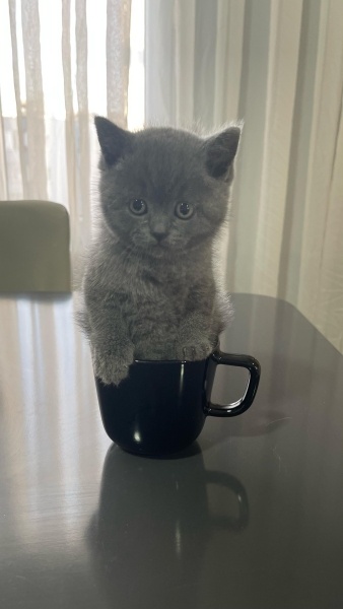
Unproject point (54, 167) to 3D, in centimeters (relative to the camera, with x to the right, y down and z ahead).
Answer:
(-38, -45, 169)

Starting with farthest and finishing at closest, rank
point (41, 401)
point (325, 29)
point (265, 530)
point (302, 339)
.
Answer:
1. point (325, 29)
2. point (302, 339)
3. point (41, 401)
4. point (265, 530)

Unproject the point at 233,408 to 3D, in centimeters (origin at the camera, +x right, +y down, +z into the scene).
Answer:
(6, 11, 52)

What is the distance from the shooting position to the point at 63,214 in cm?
123

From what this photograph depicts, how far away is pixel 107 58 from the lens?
1.57 metres

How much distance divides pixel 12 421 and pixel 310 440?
0.33 metres

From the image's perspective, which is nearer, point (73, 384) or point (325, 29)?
point (73, 384)

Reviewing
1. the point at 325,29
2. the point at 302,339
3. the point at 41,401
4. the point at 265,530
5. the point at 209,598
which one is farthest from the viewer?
the point at 325,29

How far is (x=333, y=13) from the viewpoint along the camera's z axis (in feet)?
5.03

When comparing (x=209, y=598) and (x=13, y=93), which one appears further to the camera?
(x=13, y=93)

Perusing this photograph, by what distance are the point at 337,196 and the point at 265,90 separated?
41 centimetres

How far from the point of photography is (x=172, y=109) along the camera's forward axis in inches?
64.6

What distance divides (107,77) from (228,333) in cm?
108

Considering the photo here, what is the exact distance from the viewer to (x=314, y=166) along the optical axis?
1667 mm

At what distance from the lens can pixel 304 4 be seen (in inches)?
61.4

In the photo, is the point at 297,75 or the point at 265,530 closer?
the point at 265,530

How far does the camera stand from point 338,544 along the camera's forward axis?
40 centimetres

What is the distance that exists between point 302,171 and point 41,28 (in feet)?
3.05

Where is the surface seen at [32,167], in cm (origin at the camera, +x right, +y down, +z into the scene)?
(-45, -44, 167)

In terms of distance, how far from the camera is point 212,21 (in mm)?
1562

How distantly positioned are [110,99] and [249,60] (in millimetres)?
451

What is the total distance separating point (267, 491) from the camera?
46 centimetres

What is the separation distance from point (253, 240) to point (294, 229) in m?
0.15
